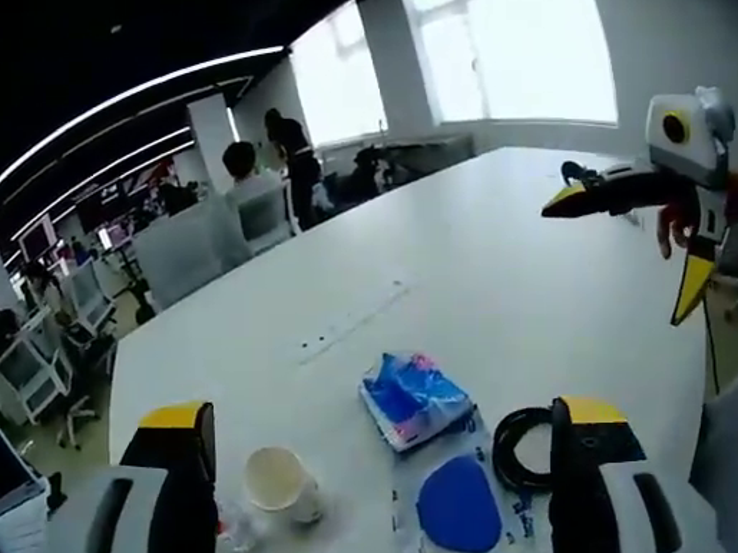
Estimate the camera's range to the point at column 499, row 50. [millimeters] 1766
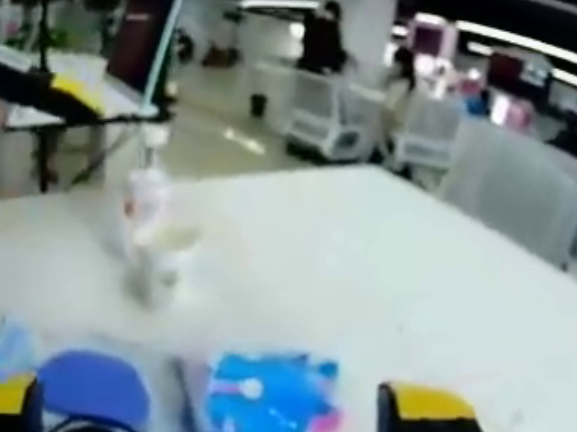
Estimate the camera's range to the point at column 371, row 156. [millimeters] 3027
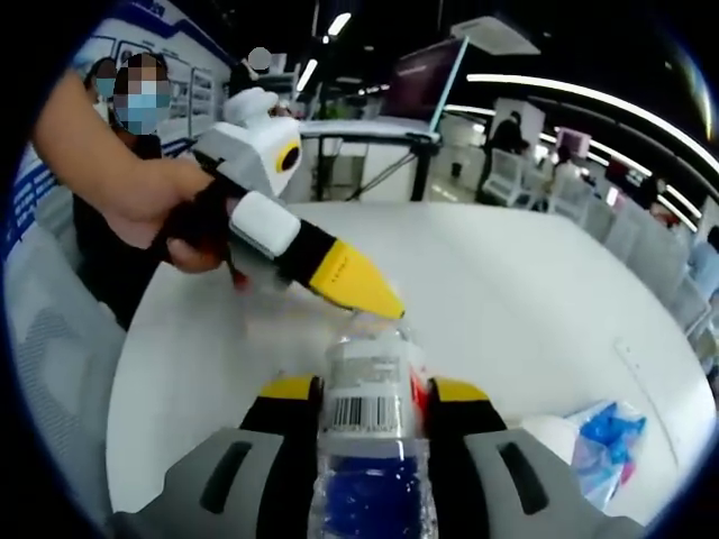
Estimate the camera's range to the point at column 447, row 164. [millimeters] 3838
